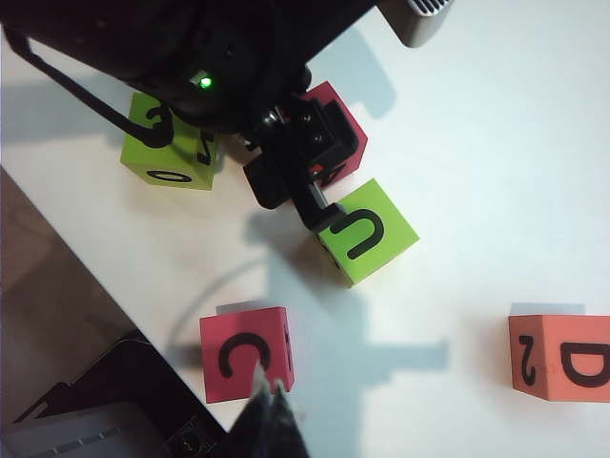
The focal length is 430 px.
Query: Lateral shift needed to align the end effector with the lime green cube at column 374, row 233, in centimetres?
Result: Something like 4.6 centimetres to the right.
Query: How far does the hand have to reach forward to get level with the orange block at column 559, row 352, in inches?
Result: Roughly 4.9 inches ahead of the tips.
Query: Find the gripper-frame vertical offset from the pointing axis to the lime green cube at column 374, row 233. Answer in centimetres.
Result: It's 6.7 centimetres down.
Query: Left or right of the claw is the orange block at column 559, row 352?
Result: Right!
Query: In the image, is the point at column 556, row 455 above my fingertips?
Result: No.
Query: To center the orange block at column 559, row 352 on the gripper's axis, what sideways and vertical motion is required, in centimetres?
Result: Move 15.6 centimetres to the right and 11.8 centimetres down.
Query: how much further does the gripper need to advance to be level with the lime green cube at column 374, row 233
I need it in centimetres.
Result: 17.4 centimetres or so.
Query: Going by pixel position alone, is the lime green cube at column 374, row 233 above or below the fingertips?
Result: In the image, the lime green cube at column 374, row 233 is above the fingertips.
